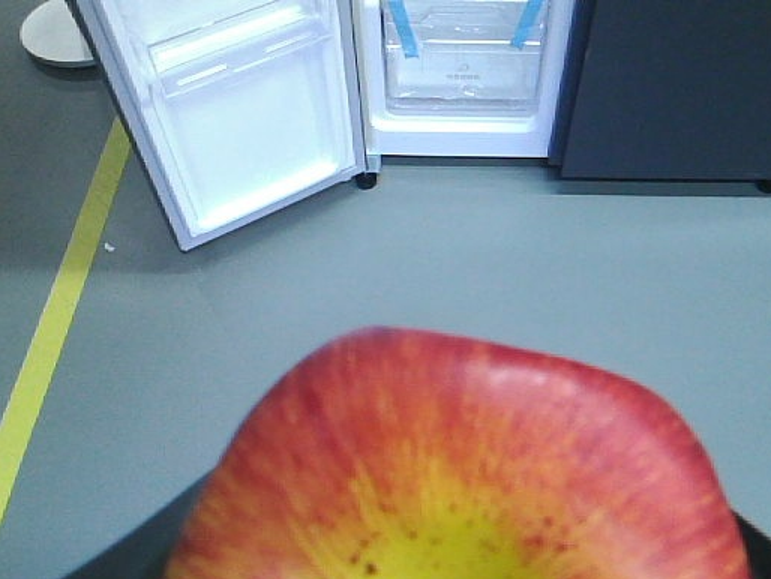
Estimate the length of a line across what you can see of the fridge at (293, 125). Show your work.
Physical span ≈ 77.1 cm
Edges: (126, 125), (552, 125)
Apparent span = 552 - 126 = 426 px
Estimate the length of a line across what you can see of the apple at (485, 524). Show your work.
Physical span ≈ 6.4 cm
Edges: (186, 524), (735, 524)
Apparent span = 735 - 186 = 549 px
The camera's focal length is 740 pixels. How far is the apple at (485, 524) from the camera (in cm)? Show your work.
Depth = focal length × physical span / apparent span = 740 × 6.4 / 549 = 8.6 cm
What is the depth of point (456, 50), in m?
1.357
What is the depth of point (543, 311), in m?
1.328
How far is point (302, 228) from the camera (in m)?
1.426
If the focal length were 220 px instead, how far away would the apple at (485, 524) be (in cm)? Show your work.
Depth = focal length × physical span / apparent span = 220 × 6.4 / 549 = 2.6 cm
